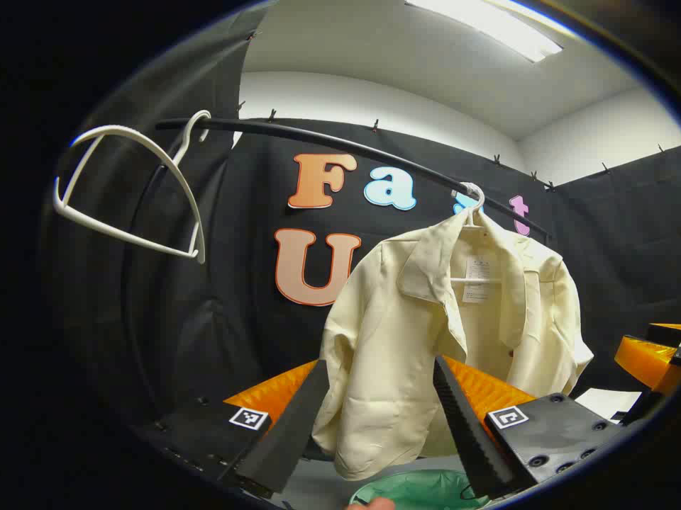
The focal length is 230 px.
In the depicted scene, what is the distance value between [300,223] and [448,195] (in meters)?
0.669

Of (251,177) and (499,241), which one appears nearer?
(499,241)

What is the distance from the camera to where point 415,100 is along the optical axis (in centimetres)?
143.3

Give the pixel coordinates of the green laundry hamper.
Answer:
[417,490]

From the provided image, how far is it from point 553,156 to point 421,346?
234.7 centimetres

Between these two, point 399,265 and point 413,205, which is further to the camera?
point 413,205

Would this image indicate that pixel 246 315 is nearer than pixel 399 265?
No

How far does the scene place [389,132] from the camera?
987 millimetres

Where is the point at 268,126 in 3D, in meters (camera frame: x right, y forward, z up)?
(-0.100, 0.235, 0.182)

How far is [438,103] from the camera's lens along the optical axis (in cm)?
149.7

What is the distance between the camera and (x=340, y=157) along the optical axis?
94.4 centimetres

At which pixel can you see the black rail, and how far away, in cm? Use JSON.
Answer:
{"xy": [353, 146], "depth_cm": 28.7}

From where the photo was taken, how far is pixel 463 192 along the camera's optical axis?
34.1 cm

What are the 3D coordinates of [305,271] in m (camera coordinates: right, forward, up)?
(-0.132, 0.837, -0.070)

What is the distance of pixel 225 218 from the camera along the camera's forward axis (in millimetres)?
837

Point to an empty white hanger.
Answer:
(133, 191)

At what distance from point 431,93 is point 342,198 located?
1.671 m

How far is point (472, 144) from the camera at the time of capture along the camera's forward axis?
1.438m

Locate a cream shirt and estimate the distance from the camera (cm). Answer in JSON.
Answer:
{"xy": [424, 333], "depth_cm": 31.6}

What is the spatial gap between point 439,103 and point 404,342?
2.259 metres

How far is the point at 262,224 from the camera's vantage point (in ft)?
2.882
